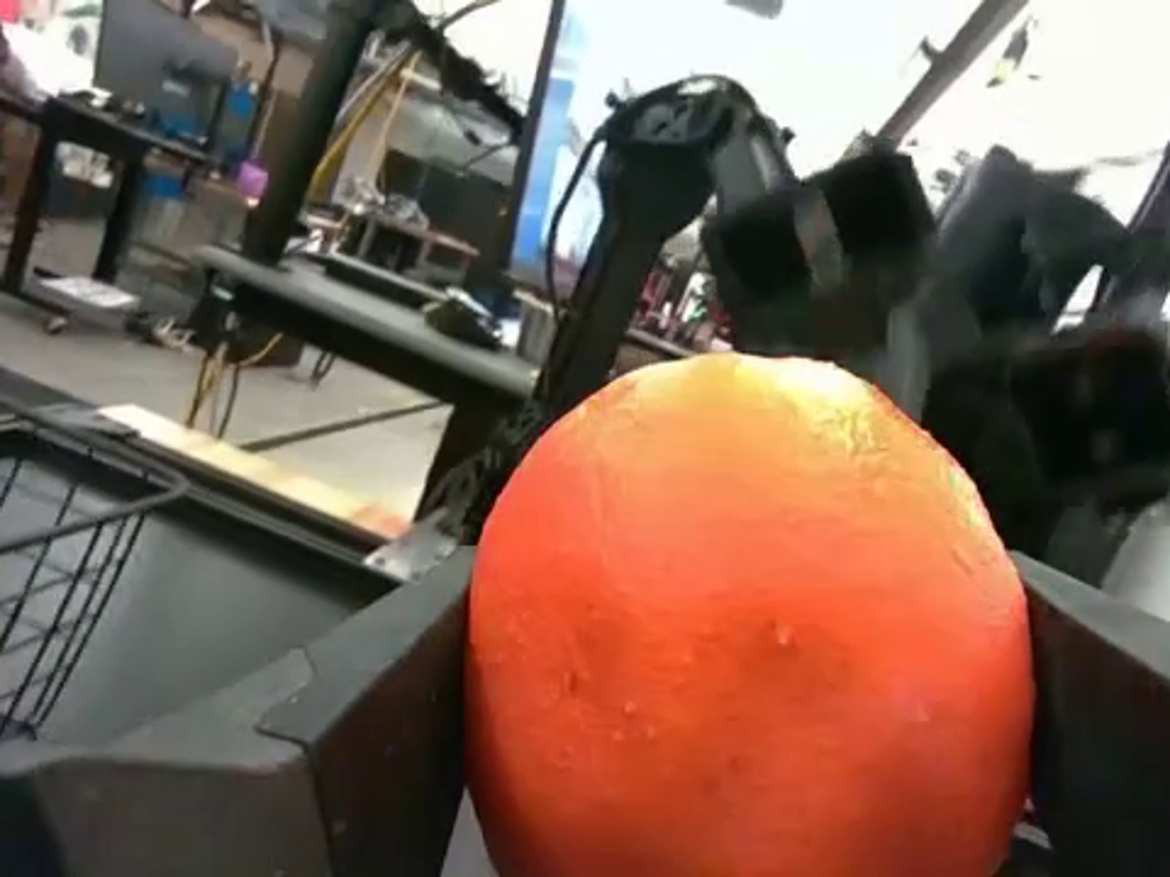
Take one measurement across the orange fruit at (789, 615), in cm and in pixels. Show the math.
Real span ≈ 6.0 cm
Edges: (471, 615), (1024, 615)
Apparent span = 1024 - 471 = 553 px
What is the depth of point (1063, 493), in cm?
23.8
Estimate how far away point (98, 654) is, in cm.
41.5
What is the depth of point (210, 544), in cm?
57.4
